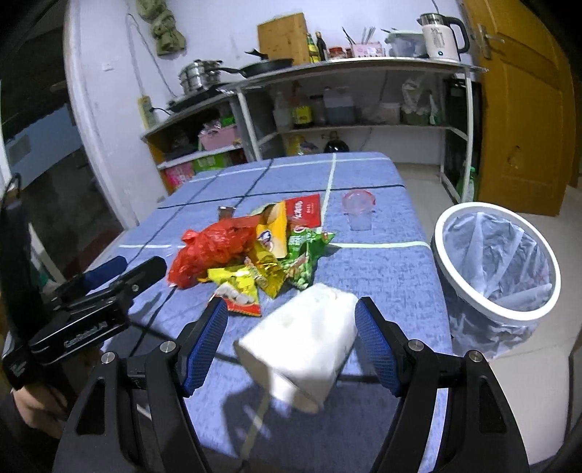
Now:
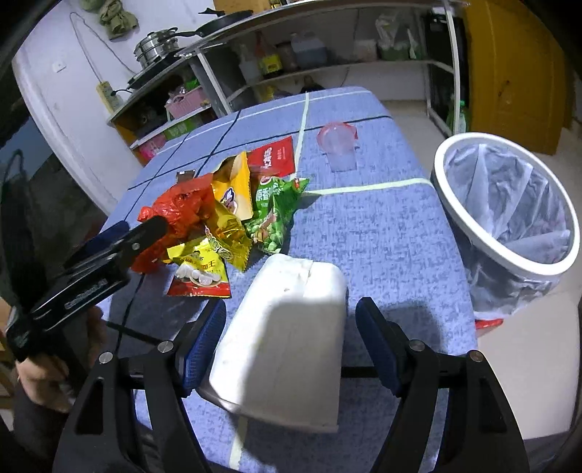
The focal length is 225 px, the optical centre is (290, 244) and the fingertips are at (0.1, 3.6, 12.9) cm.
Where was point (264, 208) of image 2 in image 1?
[295, 252]
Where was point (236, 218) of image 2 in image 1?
[272, 255]
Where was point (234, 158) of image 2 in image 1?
[273, 205]
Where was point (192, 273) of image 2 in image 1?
[231, 292]
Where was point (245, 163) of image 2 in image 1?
[283, 212]
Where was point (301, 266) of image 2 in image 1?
[331, 291]
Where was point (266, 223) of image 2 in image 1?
[298, 263]
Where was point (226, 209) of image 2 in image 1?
[262, 247]
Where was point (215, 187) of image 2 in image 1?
[257, 227]
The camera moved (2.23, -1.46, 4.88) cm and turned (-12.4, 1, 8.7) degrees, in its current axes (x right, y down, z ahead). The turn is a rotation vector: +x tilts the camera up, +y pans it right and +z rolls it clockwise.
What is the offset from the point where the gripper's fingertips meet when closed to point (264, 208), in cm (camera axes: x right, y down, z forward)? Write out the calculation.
Match in image 1: (295, 252)
Lens distortion: small
Corrected for the turn = (295, 252) rotated by (12.4, -1, -8.7) degrees = (289, 202)
Parallax in x = 289 - 264 = 25 px
Pixels from centre = 289 - 290 = -1 px
Depth = (focal length · move right - pixels from centre · move ahead) / parallax = (225 · 2.23 - (-1) · 4.88) / 25 = (501.75 - (-4.88)) / 25 = 506.63 / 25 = 20.3 cm
Right of the camera = (x - centre x) · depth / focal length = (264 - 290) · 20.3 / 225 = -2.3 cm
Down from the camera = (y - centre y) · depth / focal length = (208 - 244) · 20.3 / 225 = -3.2 cm
From the fingertips = (right, down, depth) - fingertips = (-2.3, -3.2, 20.3) - (0.1, 3.6, 12.9) = (-2.4, -6.8, 7.4) cm
Would the fingertips close on that exact spot? no
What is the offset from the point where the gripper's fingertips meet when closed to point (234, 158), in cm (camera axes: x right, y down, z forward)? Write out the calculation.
Match in image 1: (273, 205)
Lens distortion: too large to triangulate
Estimated depth ≈ 22.8 cm
Right of the camera ≈ -6.2 cm
Down from the camera ≈ -9.5 cm
From the fingertips = (right, down, depth) - fingertips = (-6.2, -9.5, 22.8) - (0.1, 3.6, 12.9) = (-6.3, -13.1, 9.9) cm
Would the fingertips close on that exact spot? no
